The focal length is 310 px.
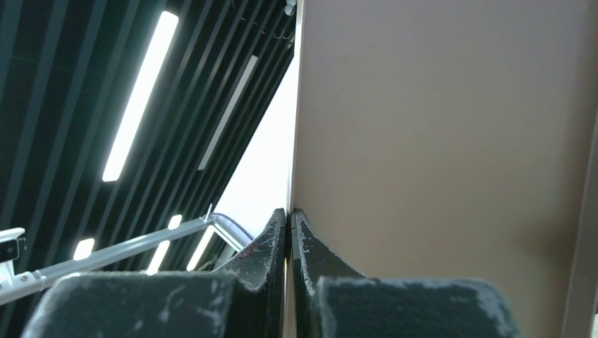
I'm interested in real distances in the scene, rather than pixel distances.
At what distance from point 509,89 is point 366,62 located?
0.082 meters

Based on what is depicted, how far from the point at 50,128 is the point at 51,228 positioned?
2.361ft

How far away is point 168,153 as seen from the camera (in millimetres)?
2338

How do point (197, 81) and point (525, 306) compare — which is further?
point (197, 81)

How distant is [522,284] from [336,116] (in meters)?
0.135

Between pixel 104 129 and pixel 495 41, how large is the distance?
2069 millimetres

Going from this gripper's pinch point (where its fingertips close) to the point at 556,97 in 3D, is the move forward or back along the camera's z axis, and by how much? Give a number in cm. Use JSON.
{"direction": "forward", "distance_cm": 1.9}

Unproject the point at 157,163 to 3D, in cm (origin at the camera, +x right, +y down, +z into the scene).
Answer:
(-103.5, -5.4, 222.0)

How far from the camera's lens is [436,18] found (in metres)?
0.161

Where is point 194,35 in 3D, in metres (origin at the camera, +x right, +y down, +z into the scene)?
(-0.625, -0.808, 1.803)

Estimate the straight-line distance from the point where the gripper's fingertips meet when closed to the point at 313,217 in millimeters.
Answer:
13

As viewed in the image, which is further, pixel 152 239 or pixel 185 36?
pixel 185 36

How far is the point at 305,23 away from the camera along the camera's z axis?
153 mm

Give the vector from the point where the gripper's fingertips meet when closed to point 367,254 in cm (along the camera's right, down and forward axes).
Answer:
(4.0, 2.3, 1.1)

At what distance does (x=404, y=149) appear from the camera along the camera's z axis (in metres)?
0.161

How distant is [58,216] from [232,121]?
1.491 meters

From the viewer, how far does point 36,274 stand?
0.638 m

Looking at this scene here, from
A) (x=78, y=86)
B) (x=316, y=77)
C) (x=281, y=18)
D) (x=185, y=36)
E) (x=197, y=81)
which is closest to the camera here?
(x=316, y=77)

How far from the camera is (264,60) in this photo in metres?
2.598

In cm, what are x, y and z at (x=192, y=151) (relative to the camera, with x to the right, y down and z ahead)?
(-87.9, -16.5, 249.9)

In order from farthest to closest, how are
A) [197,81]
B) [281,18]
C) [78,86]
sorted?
[281,18]
[197,81]
[78,86]

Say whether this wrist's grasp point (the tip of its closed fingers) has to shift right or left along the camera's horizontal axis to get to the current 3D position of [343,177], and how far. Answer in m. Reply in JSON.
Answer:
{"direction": "right", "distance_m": 0.027}

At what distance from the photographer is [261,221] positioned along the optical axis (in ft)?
3.412

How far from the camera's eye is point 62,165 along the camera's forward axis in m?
1.712

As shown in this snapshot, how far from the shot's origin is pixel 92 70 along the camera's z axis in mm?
1522

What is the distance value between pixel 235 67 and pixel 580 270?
248.3cm

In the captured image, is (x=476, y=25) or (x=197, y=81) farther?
(x=197, y=81)
